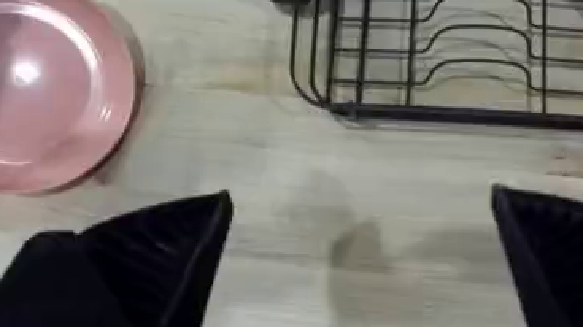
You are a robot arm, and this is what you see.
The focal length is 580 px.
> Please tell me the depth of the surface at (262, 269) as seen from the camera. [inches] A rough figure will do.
It's roughly 19 in from the lens.
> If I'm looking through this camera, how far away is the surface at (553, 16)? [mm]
Around 474 mm.
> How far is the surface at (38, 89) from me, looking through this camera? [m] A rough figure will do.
0.52 m from the camera.
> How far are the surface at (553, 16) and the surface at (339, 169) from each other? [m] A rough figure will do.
About 0.23 m.
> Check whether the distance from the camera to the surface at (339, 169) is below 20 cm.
No
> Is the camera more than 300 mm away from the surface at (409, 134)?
Yes
